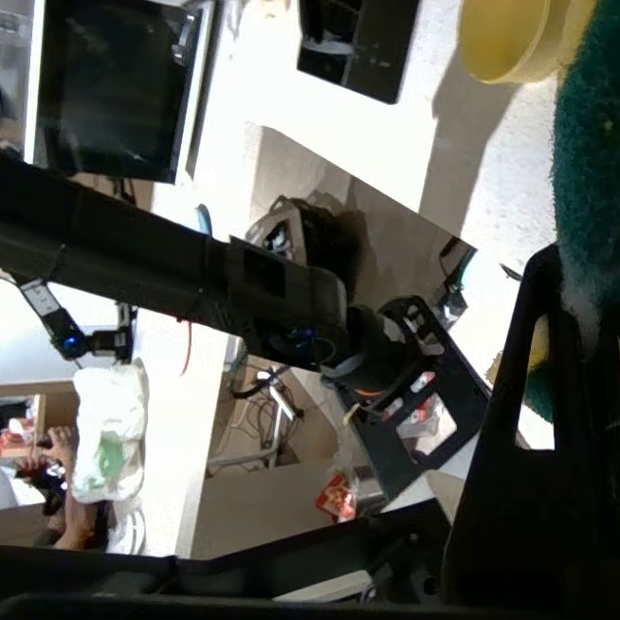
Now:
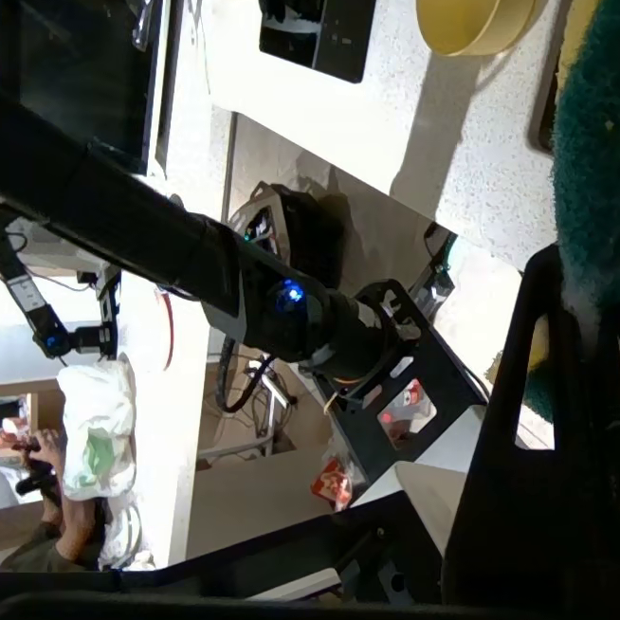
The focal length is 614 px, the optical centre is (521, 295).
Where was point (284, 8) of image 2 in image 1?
[322, 30]
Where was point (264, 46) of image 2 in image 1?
[301, 66]
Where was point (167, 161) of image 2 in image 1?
[196, 171]
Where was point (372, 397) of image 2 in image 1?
[392, 410]
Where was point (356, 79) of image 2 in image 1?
[392, 100]
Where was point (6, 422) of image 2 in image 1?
[12, 422]
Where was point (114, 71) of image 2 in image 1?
[148, 83]
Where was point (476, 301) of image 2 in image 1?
[488, 322]
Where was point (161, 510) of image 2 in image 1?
[168, 515]
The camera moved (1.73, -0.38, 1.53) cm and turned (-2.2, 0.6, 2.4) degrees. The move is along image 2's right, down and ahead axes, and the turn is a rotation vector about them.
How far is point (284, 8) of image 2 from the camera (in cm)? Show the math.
Match in image 1: (322, 30)
Lens distortion: small
Corrected for the turn = (322, 30) rotated by (2.2, -0.6, -2.4) degrees = (300, 9)
Parallax in x = 300 - 284 = 16 px
Pixels from centre = 300 - 521 = -221 px
Depth = (focal length * move right - pixels from centre * move ahead) / parallax = (614 * 1.73 - (-221) * 1.53) / 16 = (1062.22 - (-338.13)) / 16 = 1400.35 / 16 = 87.5 cm
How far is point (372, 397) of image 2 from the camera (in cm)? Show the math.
Match in image 1: (392, 410)
Lens distortion: small
Corrected for the turn = (392, 410) rotated by (2.2, -0.6, -2.4) degrees = (391, 391)
Parallax in x = 391 - 372 = 19 px
Pixels from centre = 391 - 521 = -130 px
Depth = (focal length * move right - pixels from centre * move ahead) / parallax = (614 * 1.73 - (-130) * 1.53) / 19 = (1062.22 - (-198.9)) / 19 = 1261.12 / 19 = 66.4 cm
